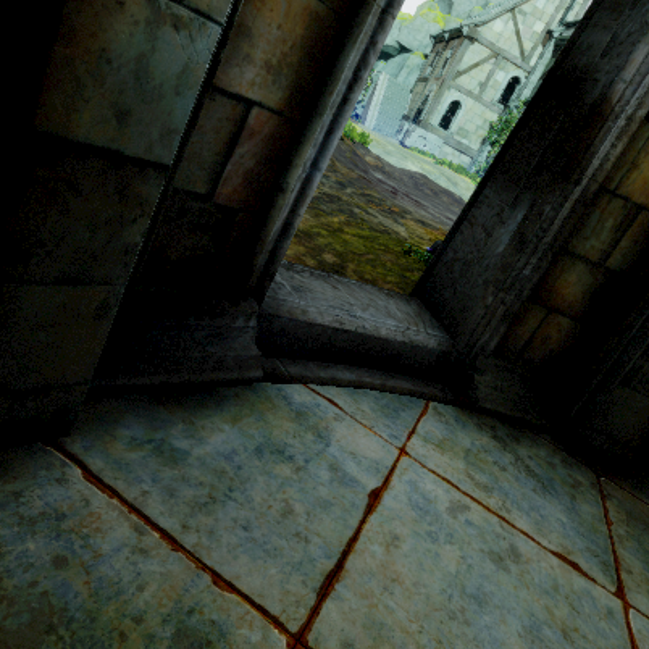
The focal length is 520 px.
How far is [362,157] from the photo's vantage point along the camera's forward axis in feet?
38.8

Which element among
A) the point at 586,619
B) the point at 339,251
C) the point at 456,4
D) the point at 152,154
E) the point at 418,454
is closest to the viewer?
the point at 152,154

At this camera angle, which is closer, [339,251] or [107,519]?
[107,519]

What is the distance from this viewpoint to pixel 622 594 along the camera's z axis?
2242 millimetres

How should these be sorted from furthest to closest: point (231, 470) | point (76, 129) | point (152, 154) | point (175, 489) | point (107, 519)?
1. point (231, 470)
2. point (175, 489)
3. point (107, 519)
4. point (152, 154)
5. point (76, 129)

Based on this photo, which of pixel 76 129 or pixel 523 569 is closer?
pixel 76 129

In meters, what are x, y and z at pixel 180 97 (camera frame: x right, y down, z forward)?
(-0.35, -0.56, 1.26)

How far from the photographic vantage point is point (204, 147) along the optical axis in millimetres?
1841

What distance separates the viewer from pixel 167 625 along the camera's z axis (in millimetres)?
1356

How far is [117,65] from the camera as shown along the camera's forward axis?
3.68 ft

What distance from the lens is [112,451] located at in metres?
1.74

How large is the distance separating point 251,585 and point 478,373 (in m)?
2.07

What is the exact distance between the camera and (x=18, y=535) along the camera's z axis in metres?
1.39

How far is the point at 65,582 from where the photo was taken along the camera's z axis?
135cm

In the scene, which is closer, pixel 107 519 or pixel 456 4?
pixel 107 519

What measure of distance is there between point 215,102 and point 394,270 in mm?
3730

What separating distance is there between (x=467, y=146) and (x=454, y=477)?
3129 centimetres

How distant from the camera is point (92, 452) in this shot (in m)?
1.70

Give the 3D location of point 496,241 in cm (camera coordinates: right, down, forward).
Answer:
(109, -53, 315)

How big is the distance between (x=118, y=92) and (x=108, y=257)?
43 cm

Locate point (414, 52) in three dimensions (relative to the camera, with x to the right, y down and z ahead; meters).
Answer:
(7.70, -23.13, 41.75)

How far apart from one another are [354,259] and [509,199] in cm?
232

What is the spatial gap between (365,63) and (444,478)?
6.06ft
